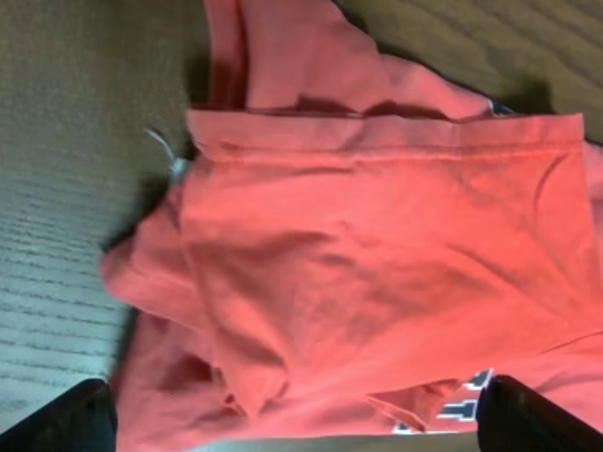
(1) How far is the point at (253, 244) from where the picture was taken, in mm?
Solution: 219 millimetres
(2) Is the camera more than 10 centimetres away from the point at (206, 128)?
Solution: yes
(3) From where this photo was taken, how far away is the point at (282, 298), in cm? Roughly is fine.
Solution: 22 centimetres
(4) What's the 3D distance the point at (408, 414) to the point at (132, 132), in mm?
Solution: 187 millimetres
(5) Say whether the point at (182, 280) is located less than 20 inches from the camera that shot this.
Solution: yes
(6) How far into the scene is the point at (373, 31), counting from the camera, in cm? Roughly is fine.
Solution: 23 centimetres
